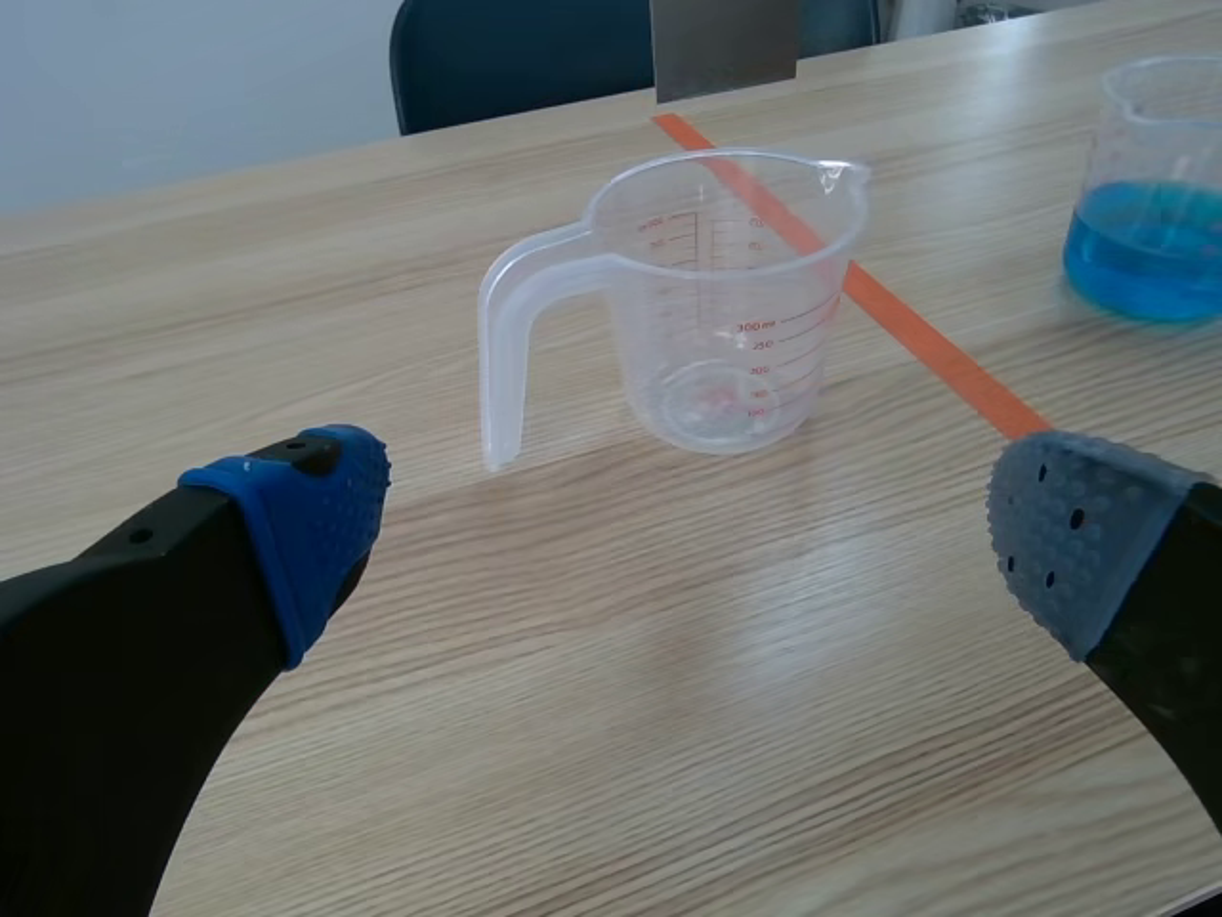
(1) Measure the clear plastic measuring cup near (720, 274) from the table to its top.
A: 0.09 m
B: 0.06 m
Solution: A: 0.09 m
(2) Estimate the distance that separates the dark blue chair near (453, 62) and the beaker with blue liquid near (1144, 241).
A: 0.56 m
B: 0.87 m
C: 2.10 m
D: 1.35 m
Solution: A: 0.56 m
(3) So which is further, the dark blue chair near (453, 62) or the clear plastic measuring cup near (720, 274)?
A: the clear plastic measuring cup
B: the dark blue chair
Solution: B: the dark blue chair
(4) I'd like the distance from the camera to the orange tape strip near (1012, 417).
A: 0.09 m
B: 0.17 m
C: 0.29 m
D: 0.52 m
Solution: C: 0.29 m
